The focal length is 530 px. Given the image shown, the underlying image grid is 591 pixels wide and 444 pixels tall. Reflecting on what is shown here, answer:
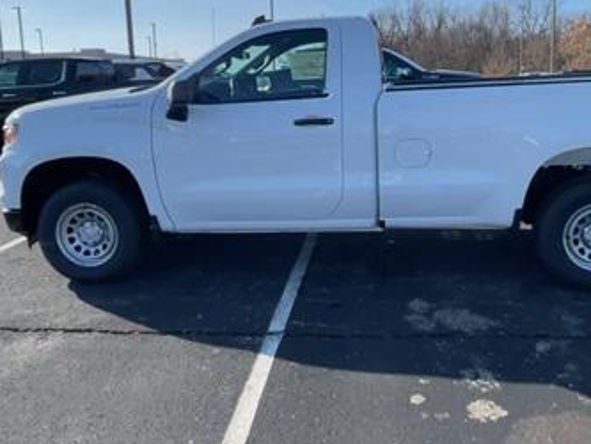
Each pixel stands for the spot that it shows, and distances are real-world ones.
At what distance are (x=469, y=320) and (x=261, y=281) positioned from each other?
1748 mm

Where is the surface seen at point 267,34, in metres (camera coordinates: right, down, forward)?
(-0.22, -1.50, 4.13)

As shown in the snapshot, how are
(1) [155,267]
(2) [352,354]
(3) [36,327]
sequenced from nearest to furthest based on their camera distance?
(2) [352,354] < (3) [36,327] < (1) [155,267]

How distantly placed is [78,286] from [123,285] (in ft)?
1.22

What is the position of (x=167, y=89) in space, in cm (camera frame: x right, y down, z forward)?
(-98, -104, 412)

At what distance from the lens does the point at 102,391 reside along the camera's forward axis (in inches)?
127

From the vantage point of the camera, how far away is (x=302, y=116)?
3.99m

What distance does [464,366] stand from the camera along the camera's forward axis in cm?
318

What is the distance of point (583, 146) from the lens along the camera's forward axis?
3.68 m

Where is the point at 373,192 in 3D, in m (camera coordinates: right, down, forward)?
(0.61, -0.23, 4.05)

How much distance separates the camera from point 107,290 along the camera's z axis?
4596mm

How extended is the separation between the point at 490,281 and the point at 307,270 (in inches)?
61.3

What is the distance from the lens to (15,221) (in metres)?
4.61

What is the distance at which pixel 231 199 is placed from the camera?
13.9ft

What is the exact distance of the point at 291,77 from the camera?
13.9ft

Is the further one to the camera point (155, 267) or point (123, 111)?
point (155, 267)

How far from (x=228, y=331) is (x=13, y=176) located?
224 cm

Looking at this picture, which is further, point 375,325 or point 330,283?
point 330,283

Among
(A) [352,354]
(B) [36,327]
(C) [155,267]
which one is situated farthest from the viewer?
(C) [155,267]

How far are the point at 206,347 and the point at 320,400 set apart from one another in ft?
3.19

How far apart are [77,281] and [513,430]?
3.66 metres

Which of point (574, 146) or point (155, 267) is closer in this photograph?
point (574, 146)

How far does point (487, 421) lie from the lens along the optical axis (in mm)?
2712
